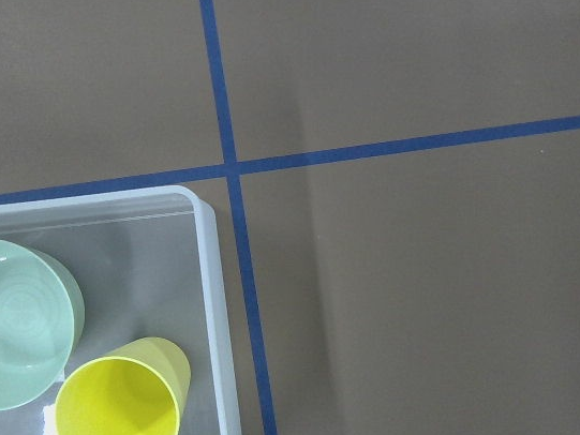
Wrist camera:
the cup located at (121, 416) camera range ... 14.0 in.
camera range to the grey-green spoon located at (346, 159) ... Not found.
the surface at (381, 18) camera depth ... 14.8 in.
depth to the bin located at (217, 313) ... 12.1 in.
